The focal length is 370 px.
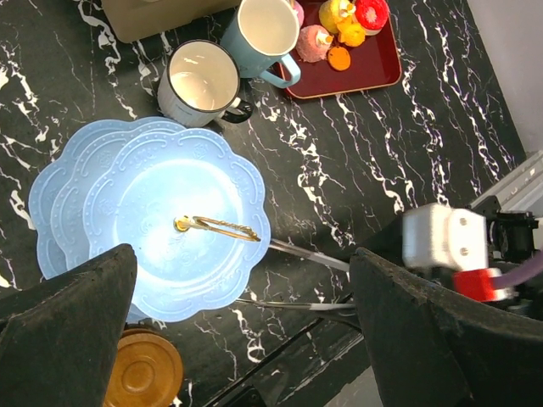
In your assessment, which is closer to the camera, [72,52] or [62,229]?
[62,229]

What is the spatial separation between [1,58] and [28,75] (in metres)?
0.034

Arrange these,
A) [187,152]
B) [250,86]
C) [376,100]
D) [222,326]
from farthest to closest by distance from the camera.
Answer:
1. [376,100]
2. [250,86]
3. [222,326]
4. [187,152]

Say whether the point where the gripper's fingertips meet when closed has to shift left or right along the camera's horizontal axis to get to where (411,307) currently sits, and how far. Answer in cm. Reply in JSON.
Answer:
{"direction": "right", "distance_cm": 4.8}

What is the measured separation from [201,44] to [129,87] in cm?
12.5

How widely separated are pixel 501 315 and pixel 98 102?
0.497m

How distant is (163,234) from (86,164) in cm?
9.8

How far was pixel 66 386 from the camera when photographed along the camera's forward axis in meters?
0.089

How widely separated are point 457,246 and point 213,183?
0.184 metres

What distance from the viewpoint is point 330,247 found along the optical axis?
0.606 m

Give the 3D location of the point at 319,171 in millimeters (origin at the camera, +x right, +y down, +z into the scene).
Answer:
(77, -52, 604)

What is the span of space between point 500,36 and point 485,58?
0.162ft

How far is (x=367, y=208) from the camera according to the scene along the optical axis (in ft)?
2.110

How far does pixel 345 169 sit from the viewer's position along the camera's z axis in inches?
24.68

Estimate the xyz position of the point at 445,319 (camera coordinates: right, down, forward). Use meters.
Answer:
(0.037, 0.025, 0.080)

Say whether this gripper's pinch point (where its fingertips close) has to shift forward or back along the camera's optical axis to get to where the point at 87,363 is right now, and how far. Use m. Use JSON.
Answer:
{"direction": "back", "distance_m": 0.048}

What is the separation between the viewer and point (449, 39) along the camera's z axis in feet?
2.461

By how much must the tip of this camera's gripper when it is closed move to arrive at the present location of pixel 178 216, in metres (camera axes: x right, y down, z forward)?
(-0.064, -0.008, 0.150)

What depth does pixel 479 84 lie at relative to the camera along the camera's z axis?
2.565ft

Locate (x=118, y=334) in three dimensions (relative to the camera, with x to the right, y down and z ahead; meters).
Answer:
(-0.054, 0.047, 0.126)

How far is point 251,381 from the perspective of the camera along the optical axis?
21.13 inches

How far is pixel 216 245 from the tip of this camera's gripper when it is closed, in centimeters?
16.8

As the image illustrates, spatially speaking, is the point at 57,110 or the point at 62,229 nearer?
the point at 62,229

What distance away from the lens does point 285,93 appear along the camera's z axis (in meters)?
0.585

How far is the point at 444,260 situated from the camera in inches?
8.87

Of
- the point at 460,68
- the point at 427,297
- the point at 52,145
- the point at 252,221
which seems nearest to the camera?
the point at 427,297

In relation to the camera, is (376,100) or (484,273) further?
(376,100)
